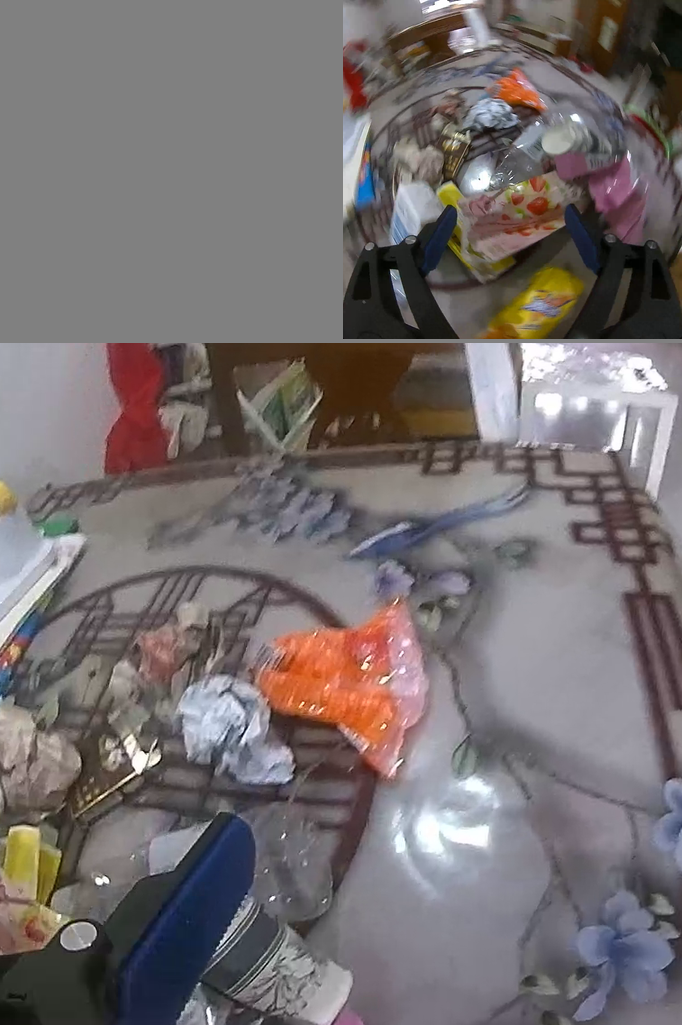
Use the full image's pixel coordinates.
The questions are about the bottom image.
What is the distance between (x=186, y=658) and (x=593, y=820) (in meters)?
0.283

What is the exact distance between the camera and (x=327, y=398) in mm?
643

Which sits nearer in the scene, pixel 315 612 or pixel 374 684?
pixel 374 684

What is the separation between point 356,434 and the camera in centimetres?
66.0

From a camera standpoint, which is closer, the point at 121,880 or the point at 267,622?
the point at 121,880

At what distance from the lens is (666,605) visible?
37.8 centimetres

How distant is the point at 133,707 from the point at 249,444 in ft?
1.558

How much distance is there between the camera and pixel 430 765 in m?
0.328

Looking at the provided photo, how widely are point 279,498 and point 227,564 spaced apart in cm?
11.7

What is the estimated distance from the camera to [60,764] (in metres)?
0.329

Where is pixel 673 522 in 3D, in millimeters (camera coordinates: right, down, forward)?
(1119, -564, 1593)

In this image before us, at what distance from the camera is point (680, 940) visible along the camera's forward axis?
0.223 metres

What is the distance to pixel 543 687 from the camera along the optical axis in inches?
13.77

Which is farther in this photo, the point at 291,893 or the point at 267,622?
the point at 267,622

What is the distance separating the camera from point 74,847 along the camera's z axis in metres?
0.336

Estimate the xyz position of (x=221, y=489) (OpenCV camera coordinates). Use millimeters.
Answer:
(-148, -222, 616)

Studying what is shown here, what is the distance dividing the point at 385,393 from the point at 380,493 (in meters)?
0.182
